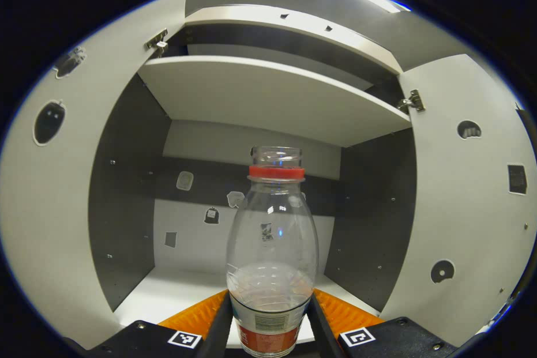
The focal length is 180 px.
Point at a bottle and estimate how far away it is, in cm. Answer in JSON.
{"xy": [272, 240], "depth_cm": 9.2}
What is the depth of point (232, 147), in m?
0.440
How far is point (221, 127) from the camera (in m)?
0.427
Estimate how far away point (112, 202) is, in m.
0.208
